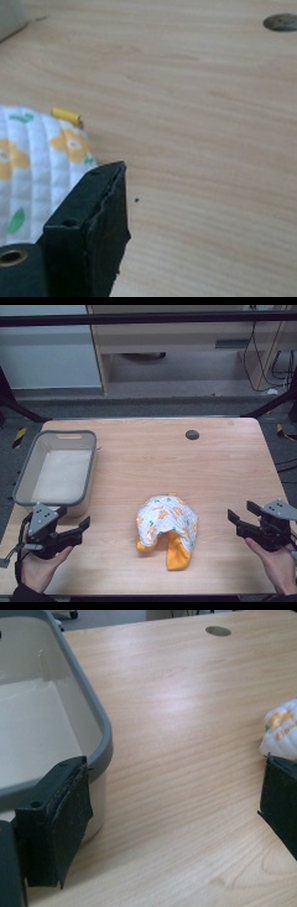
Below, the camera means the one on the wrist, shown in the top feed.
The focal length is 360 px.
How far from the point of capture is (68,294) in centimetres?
7.0

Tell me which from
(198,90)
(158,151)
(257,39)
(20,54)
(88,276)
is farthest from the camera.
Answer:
(20,54)

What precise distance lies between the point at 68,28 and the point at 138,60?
0.475ft

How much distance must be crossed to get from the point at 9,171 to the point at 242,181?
0.143 m

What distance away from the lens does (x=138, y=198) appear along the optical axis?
0.811 feet

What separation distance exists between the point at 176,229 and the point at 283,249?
2.54 inches

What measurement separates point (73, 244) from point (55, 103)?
0.303m

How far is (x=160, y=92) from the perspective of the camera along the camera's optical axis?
339 millimetres

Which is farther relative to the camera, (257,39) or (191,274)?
(257,39)

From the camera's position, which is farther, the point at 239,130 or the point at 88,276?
the point at 239,130

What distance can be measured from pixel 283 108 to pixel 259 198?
99 mm

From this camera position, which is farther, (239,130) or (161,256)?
(239,130)

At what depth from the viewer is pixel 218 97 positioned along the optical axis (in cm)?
31.7

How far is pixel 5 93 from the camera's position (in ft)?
1.267

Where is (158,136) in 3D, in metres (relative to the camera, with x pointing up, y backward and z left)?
(0.009, -0.292, -0.009)

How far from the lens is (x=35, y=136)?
230 mm

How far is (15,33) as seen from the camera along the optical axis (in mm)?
500

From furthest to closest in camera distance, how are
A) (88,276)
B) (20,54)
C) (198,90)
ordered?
(20,54), (198,90), (88,276)

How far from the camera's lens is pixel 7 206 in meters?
0.196

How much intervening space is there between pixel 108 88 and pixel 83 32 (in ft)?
0.481

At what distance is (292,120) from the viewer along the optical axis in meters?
0.276

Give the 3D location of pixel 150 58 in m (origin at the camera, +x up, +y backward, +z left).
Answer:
(0.095, -0.391, -0.003)

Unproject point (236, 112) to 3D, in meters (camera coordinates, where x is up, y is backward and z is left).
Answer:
(0.031, -0.298, -0.074)
